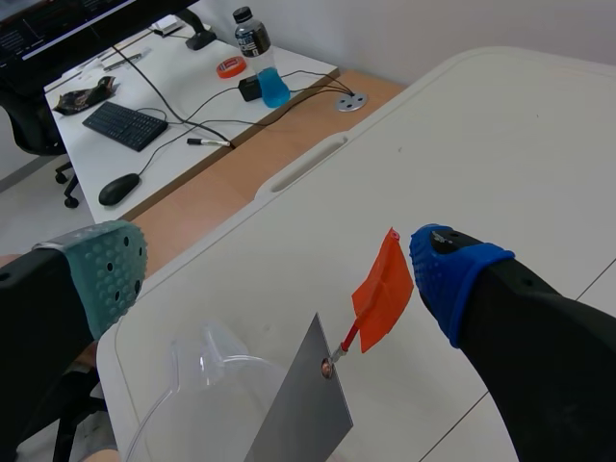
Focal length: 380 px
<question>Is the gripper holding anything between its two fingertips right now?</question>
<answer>No, it isn't gripping anything</answer>
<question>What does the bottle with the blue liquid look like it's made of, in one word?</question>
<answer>Plastic</answer>
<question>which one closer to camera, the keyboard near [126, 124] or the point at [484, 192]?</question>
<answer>point at [484, 192]</answer>
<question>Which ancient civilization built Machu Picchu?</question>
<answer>The Inca</answer>
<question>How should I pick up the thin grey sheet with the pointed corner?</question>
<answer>Carefully, avoiding its sharp edges</answer>
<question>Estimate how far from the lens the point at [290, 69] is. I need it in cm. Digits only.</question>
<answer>101</answer>
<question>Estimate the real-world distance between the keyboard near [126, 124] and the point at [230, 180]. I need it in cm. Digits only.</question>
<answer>50</answer>
